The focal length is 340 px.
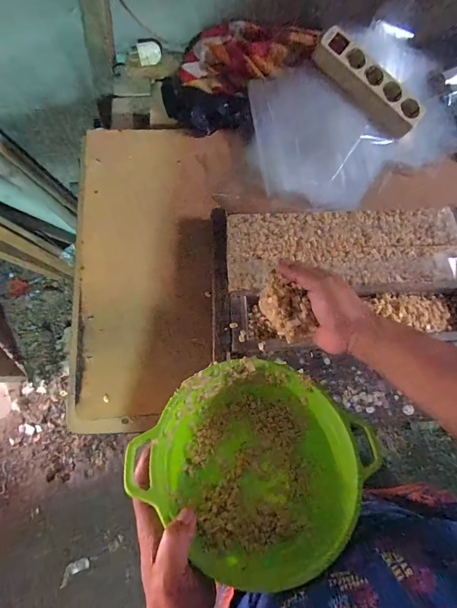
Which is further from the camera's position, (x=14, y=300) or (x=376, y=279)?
(x=14, y=300)

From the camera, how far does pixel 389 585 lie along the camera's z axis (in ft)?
0.867

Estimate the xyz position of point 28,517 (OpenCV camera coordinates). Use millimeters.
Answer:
(-725, 777, 1229)

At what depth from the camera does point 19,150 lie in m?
0.948

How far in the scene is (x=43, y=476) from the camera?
50.16 inches

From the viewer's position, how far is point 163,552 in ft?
0.897

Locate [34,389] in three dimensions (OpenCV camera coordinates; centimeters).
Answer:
(-81.2, 36.0, 141.7)

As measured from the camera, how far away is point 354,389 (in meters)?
0.497

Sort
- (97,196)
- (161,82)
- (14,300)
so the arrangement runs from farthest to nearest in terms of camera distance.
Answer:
(14,300), (161,82), (97,196)

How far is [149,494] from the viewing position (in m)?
0.310

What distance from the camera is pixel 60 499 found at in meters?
1.243

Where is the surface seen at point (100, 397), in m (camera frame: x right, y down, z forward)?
(-0.189, 0.139, 0.501)

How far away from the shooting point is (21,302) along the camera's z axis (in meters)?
1.513

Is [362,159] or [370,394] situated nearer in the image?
[370,394]

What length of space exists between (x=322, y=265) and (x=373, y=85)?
37.8cm

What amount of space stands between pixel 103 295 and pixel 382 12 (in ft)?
2.406

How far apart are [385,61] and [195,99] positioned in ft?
1.245

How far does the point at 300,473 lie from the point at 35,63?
0.964 meters

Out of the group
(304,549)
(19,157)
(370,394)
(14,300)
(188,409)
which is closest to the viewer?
(304,549)

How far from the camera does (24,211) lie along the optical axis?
3.722 feet

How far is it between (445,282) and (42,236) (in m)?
1.255

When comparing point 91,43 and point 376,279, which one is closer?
point 376,279

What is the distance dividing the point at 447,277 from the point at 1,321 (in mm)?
1717
